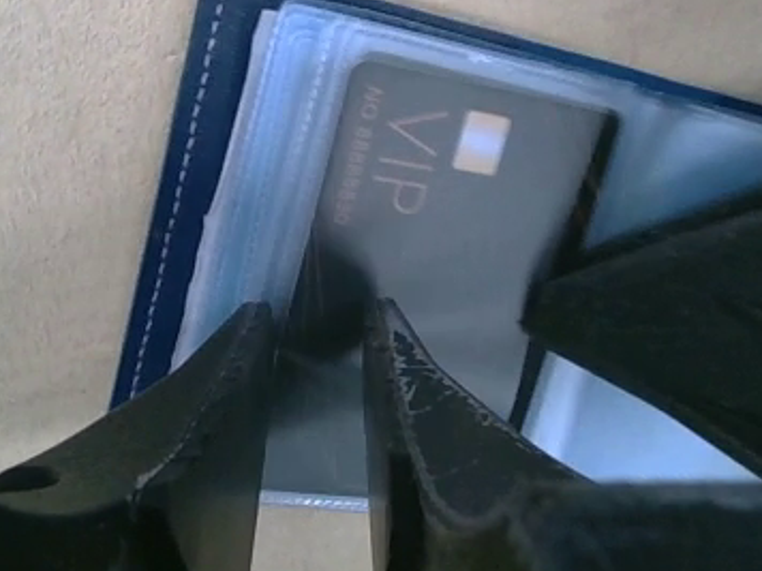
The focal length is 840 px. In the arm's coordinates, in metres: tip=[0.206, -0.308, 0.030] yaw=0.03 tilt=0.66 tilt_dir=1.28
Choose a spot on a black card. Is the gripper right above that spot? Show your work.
Black card: at (469, 202)
Spot straight below the gripper: (306, 300)
Gap right in the picture ≈ 0.032 m
Gap up in the picture ≈ 0.017 m
Picture right, in the arm's axes = (cos(yaw), sin(yaw)) = (cos(0.03), sin(0.03)) = (1.000, 0.030)
Picture up, in the arm's axes = (-sin(yaw), cos(yaw)) = (-0.030, 1.000)
Move = gap right × picture right + gap up × picture up = 0.032 × (1.000, 0.030) + 0.017 × (-0.030, 1.000) = (0.031, 0.018) m
Goal = tip + move = (0.206, -0.308) + (0.031, 0.018) = (0.237, -0.290) m
Distance to move = √(0.031² + 0.018²) = 0.036 m
Lined up (within 0.02 m)? 0.036 ≥ 0.02, so no
